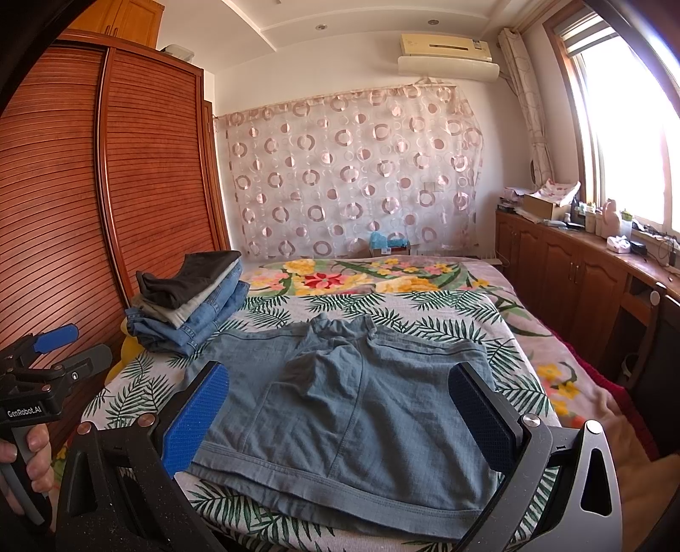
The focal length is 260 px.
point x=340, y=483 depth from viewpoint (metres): 0.16
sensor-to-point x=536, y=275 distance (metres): 1.41
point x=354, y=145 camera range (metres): 2.10
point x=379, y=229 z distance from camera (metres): 2.32
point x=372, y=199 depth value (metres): 2.24
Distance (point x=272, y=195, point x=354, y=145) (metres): 0.89
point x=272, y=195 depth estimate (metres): 2.39
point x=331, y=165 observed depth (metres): 2.20
